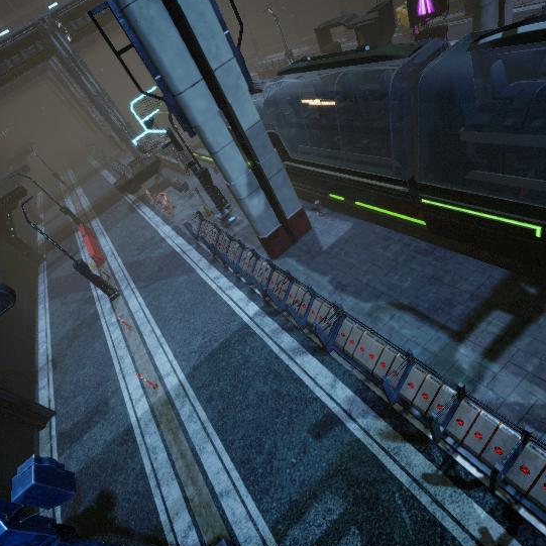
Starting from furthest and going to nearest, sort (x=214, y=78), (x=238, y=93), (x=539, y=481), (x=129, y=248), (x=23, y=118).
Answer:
1. (x=23, y=118)
2. (x=129, y=248)
3. (x=238, y=93)
4. (x=214, y=78)
5. (x=539, y=481)

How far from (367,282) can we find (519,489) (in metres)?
6.41

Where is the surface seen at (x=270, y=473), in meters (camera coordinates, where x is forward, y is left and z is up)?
(7.62, 0.05, -4.93)

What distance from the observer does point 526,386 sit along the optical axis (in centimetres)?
654

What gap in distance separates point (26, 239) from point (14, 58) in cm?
1401

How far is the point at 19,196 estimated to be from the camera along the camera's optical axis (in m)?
24.3

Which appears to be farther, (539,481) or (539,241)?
(539,241)

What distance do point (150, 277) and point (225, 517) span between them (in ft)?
40.6

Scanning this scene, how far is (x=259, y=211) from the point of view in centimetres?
1218

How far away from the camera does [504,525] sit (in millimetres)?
5244

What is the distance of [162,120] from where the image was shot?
5276 cm

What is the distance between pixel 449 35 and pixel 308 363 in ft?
82.9

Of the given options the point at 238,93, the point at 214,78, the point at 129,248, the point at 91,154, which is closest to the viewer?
the point at 214,78

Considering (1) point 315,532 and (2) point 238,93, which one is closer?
(1) point 315,532

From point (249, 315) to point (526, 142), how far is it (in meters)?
9.11

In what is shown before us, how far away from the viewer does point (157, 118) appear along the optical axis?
184ft

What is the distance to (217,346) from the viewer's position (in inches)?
452

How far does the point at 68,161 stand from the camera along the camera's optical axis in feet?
190

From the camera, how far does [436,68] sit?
26.3 ft

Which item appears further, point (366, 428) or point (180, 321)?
point (180, 321)

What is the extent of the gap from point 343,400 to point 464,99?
7787 mm

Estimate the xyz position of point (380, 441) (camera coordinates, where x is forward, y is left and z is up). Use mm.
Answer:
(7041, -2471, -3865)

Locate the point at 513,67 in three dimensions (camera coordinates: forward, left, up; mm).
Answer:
(15919, -11784, 10031)
